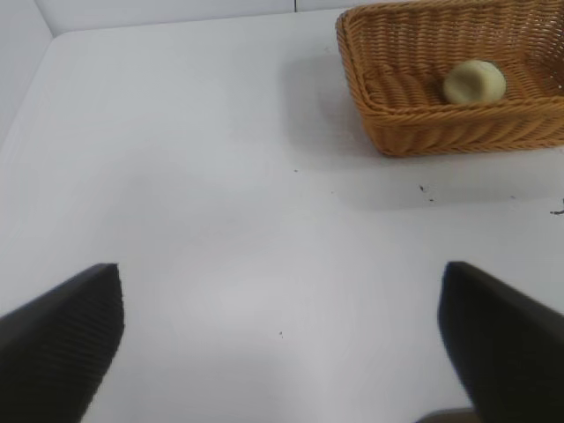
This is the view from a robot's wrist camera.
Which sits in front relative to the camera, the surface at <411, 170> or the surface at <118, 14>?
surface at <411, 170>
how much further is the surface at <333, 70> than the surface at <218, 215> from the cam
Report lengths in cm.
12.7
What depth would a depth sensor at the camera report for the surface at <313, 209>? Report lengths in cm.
41.0
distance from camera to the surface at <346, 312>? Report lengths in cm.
35.0
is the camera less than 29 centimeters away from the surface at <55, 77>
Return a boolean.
false
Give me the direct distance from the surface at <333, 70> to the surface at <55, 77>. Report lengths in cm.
32.8
